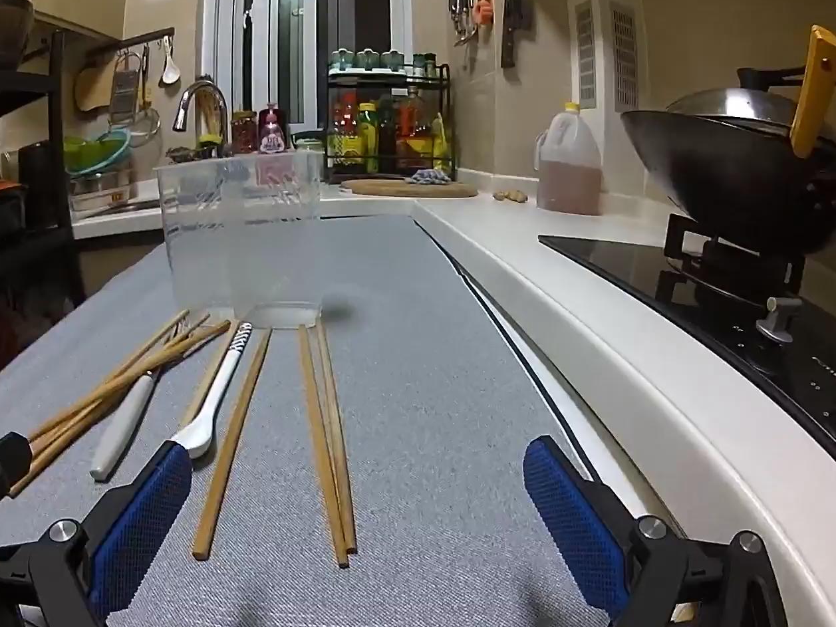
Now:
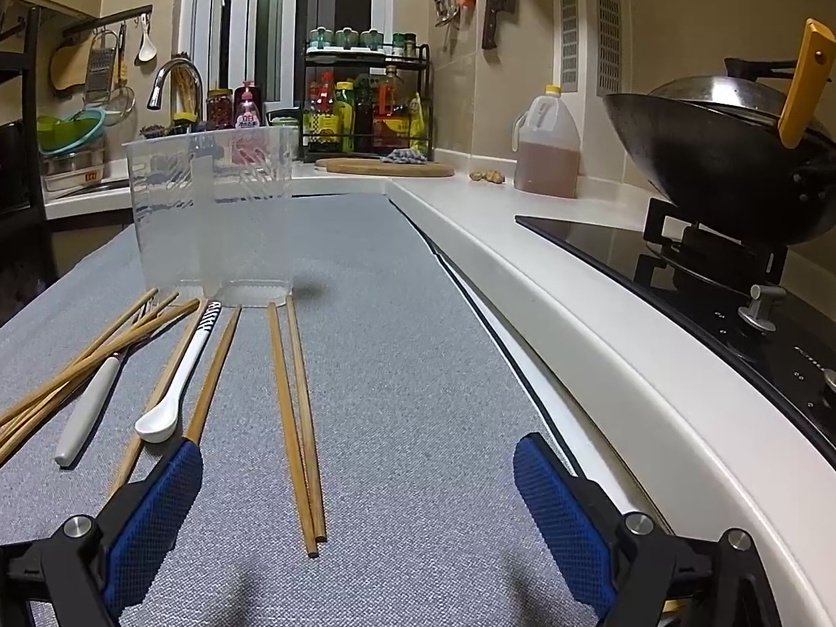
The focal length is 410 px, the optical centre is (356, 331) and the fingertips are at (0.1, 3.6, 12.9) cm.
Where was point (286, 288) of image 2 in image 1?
[316, 310]
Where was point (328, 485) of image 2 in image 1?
[358, 500]
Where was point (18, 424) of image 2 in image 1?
[52, 438]
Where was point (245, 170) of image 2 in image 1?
[271, 192]
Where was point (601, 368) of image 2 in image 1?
[622, 385]
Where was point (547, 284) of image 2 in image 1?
[569, 304]
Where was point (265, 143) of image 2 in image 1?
[293, 167]
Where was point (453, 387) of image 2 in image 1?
[479, 406]
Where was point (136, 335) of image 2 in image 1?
[168, 355]
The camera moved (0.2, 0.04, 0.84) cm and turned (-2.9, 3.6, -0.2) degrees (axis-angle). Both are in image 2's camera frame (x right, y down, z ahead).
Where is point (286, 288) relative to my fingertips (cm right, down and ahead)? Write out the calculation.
Match in image 1: (316, 310)
Lens distortion: small
Corrected for the turn = (316, 310) rotated by (2.9, -3.6, 0.2) degrees = (290, 289)
Shift in x = 290 - 286 = 4 px, too small to triangulate
Estimated depth ≈ 35.4 cm
Right of the camera = (x - centre x) × depth / focal length = (286 - 356) × 35.4 / 410 = -6.0 cm
Down from the camera = (y - centre y) × depth / focal length = (288 - 331) × 35.4 / 410 = -3.7 cm
From the fingertips = (right, down, depth) - fingertips = (-6.0, -3.7, 35.4) - (0.1, 3.6, 12.9) = (-6.1, -7.3, 22.5) cm
Would the fingertips close on that exact spot? no
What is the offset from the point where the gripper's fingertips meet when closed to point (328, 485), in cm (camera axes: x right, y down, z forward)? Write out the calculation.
Match in image 1: (358, 500)
Lens distortion: small
Corrected for the turn = (358, 500) rotated by (2.9, -3.6, 0.2) degrees = (332, 476)
Shift in y = 476 - 485 = -9 px, too small to triangulate
Estimated depth ≈ 17.9 cm
Right of the camera ≈ -1.3 cm
Down from the camera ≈ 7.1 cm
From the fingertips = (right, down, depth) - fingertips = (-1.3, 7.1, 17.9) - (0.1, 3.6, 12.9) = (-1.4, 3.5, 5.0) cm
Would the fingertips close on that exact spot? no
